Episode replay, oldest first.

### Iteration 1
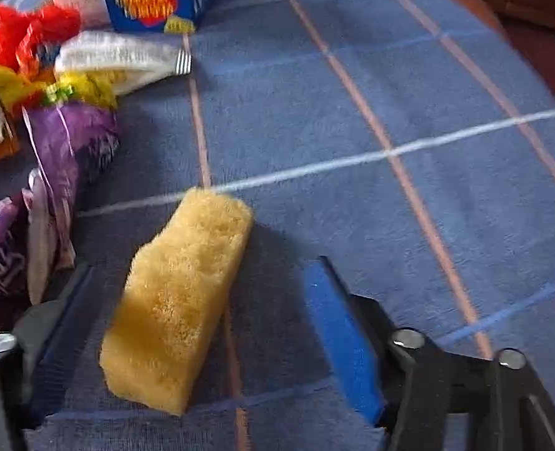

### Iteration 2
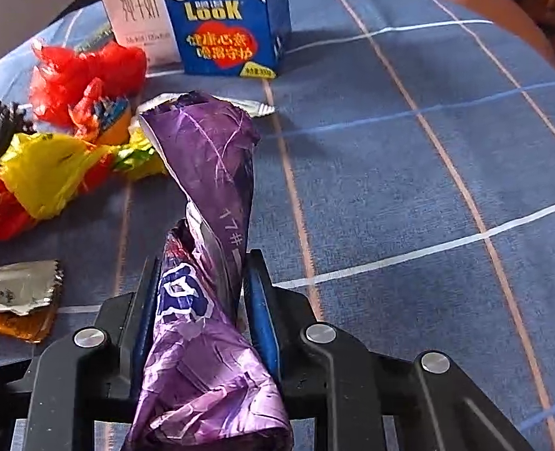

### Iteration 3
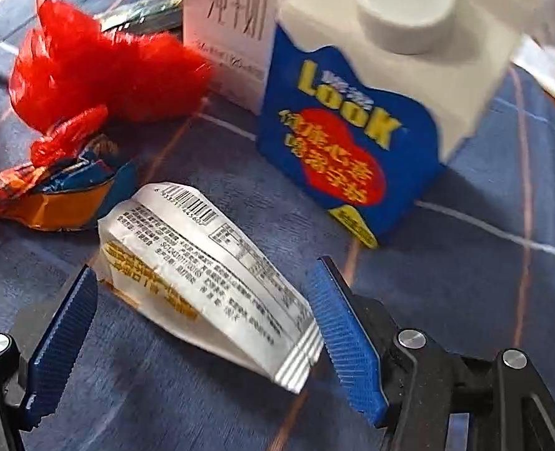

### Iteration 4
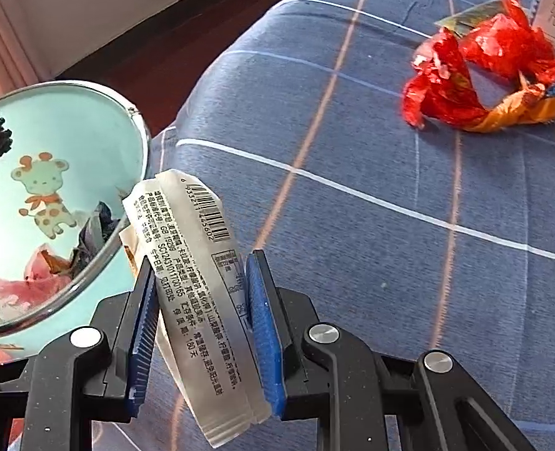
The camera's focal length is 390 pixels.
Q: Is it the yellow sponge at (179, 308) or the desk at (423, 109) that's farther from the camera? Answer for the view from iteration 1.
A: The desk is farther.
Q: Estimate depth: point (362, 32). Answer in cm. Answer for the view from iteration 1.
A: 25 cm.
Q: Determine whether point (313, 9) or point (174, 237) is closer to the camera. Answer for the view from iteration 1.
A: Point (174, 237), I think.
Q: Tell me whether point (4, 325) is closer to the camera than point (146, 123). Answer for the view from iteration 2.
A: no
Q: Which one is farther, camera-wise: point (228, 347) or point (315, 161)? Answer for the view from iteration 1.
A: Point (315, 161) is deeper.
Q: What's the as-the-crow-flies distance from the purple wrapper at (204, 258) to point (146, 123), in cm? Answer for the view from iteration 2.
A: ~5 cm
